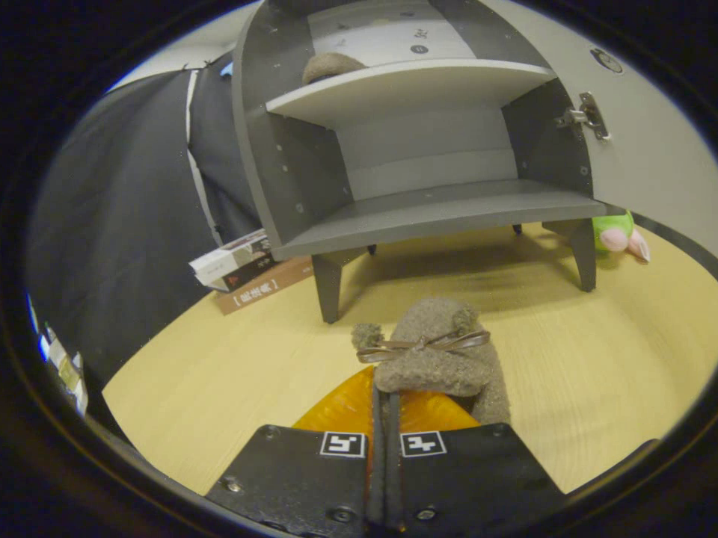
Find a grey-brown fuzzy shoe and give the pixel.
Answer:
(434,356)

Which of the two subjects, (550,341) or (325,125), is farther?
(325,125)

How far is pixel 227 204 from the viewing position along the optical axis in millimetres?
834

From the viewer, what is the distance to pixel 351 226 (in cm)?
25.3

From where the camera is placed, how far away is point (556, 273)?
261mm

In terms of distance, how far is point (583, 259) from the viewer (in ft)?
0.628

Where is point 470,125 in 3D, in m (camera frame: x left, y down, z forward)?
(-0.208, -0.328, 0.362)

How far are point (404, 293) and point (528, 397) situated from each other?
23.0 centimetres

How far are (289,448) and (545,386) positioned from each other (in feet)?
0.597

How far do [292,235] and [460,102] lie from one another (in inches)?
14.12

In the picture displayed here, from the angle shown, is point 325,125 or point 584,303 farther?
point 325,125

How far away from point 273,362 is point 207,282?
280 millimetres

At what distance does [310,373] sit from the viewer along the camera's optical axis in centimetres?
23.2

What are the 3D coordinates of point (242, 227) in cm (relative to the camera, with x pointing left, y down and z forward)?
(45.6, -18.8, 87.2)

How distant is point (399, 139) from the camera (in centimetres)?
41.5

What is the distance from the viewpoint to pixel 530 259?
1.037ft

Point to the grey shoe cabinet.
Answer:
(419, 217)

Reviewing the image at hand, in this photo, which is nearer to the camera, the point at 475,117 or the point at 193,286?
the point at 475,117

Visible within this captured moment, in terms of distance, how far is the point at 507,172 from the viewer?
39.2cm
